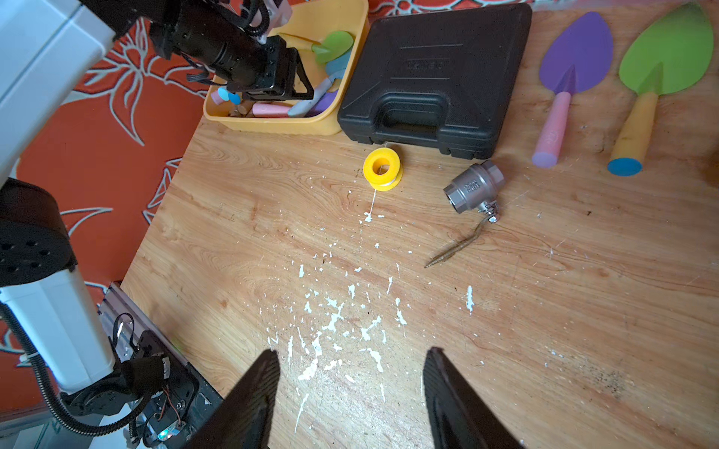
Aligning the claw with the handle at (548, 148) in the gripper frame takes 8.8 inches right and 1.0 inches up.
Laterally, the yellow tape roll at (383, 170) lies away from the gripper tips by 1.9 inches right.
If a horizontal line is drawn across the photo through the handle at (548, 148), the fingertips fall below it.
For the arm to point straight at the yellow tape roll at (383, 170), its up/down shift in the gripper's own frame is 1.2 inches down.
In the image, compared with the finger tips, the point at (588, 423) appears lower.
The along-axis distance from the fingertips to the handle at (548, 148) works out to 9.1 inches.
